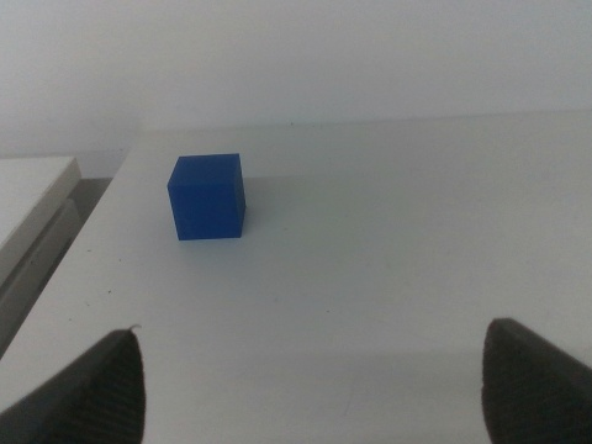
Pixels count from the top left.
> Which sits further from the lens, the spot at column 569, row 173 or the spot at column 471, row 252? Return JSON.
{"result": "spot at column 569, row 173"}
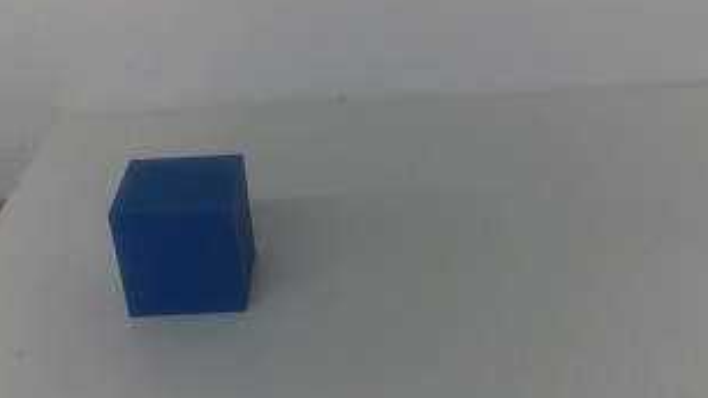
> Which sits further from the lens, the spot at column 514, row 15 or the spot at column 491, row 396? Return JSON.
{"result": "spot at column 514, row 15"}
